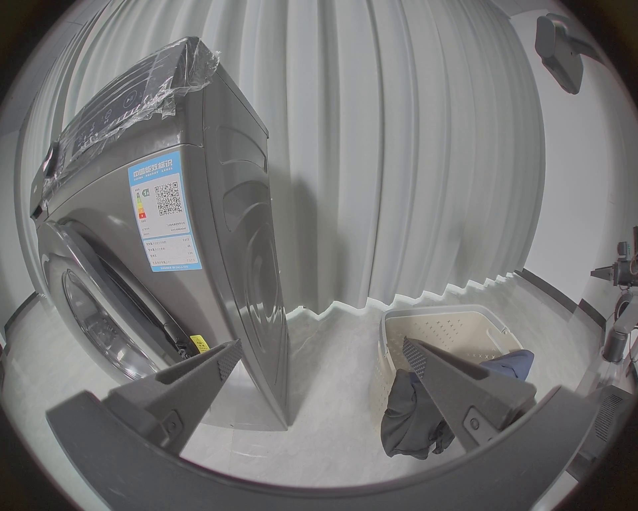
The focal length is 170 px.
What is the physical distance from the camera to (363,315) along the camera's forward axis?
894 millimetres

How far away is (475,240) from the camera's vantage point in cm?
85.7

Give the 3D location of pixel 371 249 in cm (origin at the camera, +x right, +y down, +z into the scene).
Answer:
(24.2, -2.8, 76.7)

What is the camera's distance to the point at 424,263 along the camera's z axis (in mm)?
855

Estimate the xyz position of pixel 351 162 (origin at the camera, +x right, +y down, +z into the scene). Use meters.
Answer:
(0.139, -0.385, 0.661)

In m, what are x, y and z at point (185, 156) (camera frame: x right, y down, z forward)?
(-0.109, -0.081, 0.108)

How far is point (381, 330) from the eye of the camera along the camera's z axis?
15.35 inches

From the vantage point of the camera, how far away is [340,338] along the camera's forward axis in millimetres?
761

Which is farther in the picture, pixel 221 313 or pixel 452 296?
pixel 452 296

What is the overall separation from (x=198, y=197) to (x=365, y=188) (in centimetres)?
65.8

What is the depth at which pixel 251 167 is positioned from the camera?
0.286 metres

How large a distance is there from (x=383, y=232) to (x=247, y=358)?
2.522 ft

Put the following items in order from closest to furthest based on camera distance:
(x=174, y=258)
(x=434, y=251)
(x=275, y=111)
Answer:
(x=174, y=258) → (x=275, y=111) → (x=434, y=251)

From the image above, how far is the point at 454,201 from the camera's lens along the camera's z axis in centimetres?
75.6

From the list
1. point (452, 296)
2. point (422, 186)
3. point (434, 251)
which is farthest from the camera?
point (452, 296)

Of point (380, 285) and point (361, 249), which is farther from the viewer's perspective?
point (380, 285)

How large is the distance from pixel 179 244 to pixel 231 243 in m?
0.070

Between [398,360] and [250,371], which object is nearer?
[250,371]

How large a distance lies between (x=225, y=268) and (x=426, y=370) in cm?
19.7

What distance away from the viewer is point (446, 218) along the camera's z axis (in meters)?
0.809

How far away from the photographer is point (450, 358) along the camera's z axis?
61mm

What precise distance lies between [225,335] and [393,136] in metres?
0.866

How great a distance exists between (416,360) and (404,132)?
821 mm
